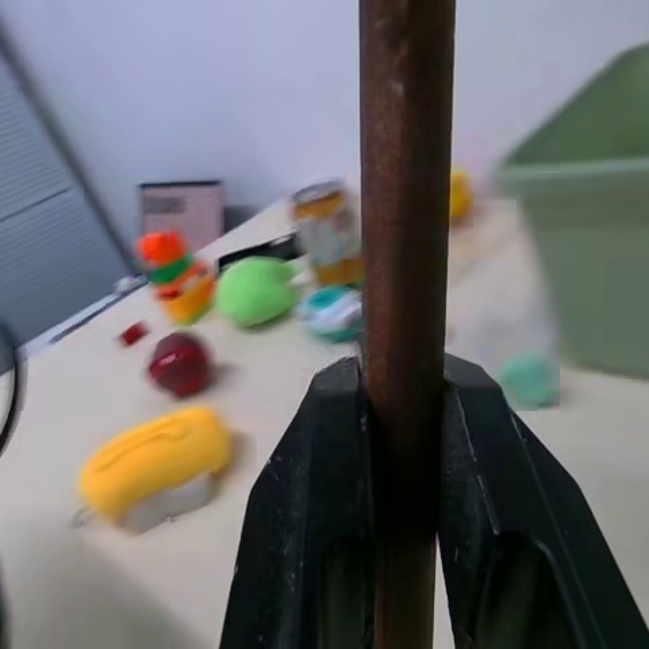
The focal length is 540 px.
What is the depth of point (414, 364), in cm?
7.6
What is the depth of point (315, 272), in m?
0.540
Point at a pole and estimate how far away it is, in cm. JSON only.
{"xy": [407, 34], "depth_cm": 6.6}
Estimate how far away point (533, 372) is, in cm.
34.6
